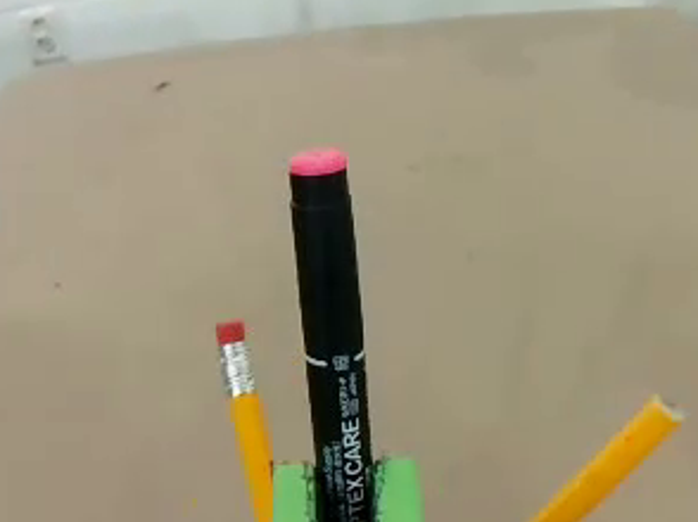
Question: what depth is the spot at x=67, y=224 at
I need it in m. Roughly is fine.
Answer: 0.50 m.

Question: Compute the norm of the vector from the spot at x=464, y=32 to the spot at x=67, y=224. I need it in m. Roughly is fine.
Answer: Just about 0.36 m.

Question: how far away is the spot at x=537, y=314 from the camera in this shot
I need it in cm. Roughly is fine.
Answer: 41 cm.

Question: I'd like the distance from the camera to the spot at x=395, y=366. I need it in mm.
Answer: Approximately 389 mm.

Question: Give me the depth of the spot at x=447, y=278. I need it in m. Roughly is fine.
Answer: About 0.44 m from the camera.

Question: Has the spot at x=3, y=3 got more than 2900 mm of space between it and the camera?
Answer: No

